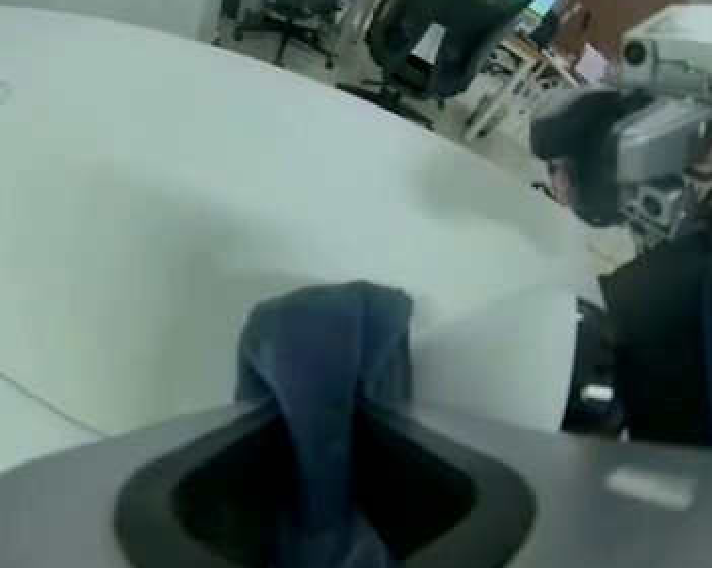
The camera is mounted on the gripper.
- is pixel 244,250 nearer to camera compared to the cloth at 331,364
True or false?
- False
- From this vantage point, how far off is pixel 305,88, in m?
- 0.254 metres
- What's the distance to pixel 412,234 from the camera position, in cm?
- 23.1 centimetres
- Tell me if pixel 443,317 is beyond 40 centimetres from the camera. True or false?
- False
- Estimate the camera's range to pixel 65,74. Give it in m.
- 0.143 metres
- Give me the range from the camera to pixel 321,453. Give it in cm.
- 10.0 centimetres
